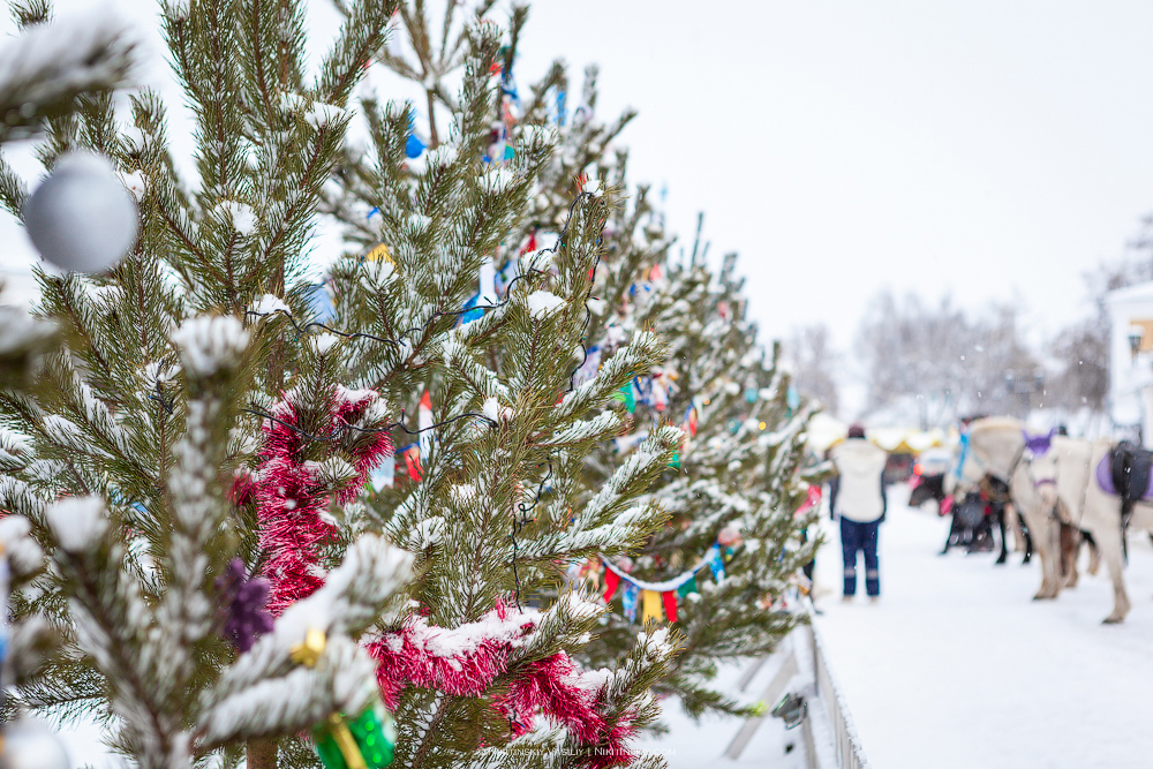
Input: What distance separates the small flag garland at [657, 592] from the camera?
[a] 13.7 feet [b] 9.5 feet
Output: b
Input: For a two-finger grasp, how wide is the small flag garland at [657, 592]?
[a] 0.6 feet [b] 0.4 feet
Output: b
